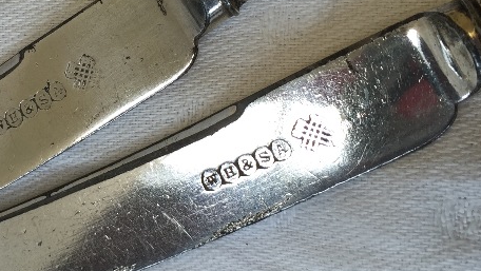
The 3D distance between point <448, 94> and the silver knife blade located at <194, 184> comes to 4 cm.
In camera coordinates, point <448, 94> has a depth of 15 cm.
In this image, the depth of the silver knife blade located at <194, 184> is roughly 16 cm.
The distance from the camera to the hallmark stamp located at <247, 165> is 15 cm.
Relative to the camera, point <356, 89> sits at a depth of 15 cm.
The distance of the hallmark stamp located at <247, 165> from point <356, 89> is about 2 cm.
